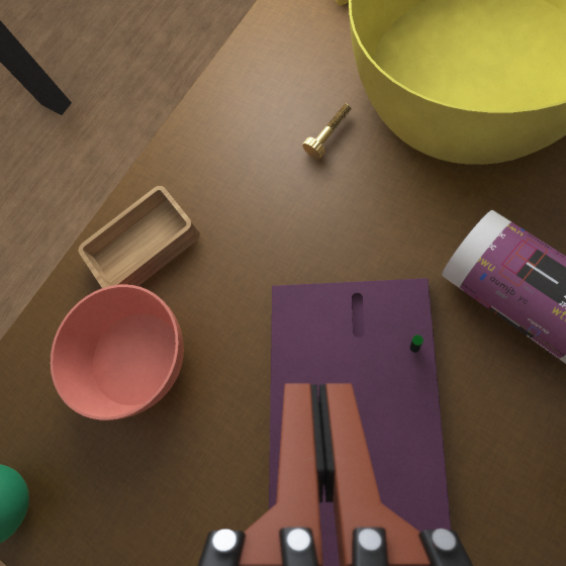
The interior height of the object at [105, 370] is 37 millimeters.
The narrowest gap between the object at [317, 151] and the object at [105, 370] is 175 millimeters.
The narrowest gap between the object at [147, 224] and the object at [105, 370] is 9 millimeters.
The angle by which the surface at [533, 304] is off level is 41°.
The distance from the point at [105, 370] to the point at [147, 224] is 128 millimeters.
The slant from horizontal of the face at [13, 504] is 79°.
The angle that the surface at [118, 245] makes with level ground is 1°.
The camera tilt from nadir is 21°.
